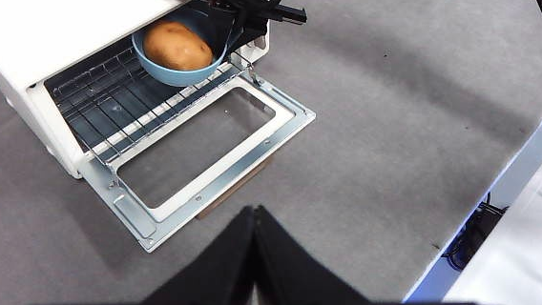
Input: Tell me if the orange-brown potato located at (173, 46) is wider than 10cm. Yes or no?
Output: no
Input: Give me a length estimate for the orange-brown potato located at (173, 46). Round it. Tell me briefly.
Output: Best guess, 9cm.
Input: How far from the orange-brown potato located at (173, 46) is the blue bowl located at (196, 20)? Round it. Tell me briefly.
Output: Straight line: 6cm.
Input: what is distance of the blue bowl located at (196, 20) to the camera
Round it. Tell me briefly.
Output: Roughly 59cm.
